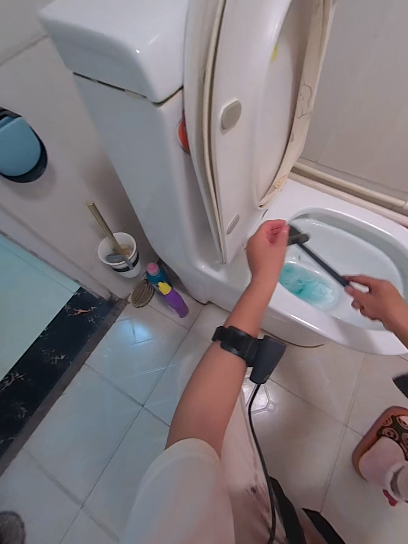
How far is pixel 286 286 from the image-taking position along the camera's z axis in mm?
718

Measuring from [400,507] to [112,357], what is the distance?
36.81 inches

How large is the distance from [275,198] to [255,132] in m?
0.32

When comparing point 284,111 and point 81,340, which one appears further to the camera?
point 81,340

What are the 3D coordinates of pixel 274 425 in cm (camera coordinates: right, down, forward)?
(22.5, 49.1, 73.1)

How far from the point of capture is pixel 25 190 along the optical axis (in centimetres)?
44.1

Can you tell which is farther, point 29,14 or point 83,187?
point 83,187

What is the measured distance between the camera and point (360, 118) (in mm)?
657

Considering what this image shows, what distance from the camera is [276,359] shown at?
1.093ft

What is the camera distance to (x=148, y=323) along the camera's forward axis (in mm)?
894

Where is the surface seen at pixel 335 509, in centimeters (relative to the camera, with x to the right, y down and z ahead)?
(36.5, 65.7, 63.4)

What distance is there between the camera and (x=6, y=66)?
36.8cm

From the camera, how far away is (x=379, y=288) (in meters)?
0.39

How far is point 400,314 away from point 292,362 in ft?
1.71

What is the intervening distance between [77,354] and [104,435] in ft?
0.89

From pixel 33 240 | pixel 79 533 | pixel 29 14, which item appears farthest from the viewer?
pixel 79 533

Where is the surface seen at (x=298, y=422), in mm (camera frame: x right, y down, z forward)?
(307, 488, 740)

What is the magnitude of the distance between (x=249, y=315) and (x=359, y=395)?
681 millimetres

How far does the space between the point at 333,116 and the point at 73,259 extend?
34.02 inches

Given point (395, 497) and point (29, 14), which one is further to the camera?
point (395, 497)

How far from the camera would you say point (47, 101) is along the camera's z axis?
434 millimetres

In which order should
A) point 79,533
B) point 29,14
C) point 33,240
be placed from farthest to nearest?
point 79,533 → point 33,240 → point 29,14

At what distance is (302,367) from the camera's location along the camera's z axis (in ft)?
2.62
